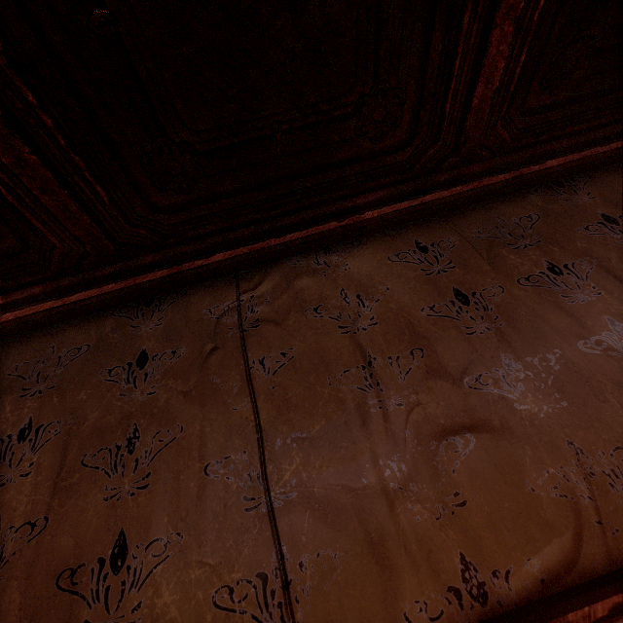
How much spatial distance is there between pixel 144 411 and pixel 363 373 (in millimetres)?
856

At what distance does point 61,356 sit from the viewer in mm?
1398

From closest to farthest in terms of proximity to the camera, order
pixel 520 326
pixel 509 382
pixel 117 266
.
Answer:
pixel 509 382 < pixel 520 326 < pixel 117 266

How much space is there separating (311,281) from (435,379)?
69 cm

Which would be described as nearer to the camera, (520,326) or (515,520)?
(515,520)

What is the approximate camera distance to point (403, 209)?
1567 mm

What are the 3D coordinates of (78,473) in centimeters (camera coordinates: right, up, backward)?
(-82, -57, -110)

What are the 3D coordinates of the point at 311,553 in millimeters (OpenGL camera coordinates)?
(-1, -694, -893)

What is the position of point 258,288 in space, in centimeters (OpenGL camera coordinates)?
(-25, 11, -149)

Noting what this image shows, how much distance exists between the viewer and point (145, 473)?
107 cm

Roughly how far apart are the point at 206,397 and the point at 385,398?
2.22 ft

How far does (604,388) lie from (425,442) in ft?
2.10

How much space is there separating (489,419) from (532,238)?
3.10 feet

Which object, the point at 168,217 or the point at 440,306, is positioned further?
the point at 168,217

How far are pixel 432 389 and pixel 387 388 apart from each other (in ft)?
0.52

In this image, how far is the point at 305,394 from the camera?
1.17m

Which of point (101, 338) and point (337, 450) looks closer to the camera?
point (337, 450)

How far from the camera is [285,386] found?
46.9 inches

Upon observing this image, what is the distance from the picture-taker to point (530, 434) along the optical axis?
1001mm

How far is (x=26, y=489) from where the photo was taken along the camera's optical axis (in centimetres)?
109

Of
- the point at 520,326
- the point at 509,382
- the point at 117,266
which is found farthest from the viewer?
the point at 117,266

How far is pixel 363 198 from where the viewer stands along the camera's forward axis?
5.41ft

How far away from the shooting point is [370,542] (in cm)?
89
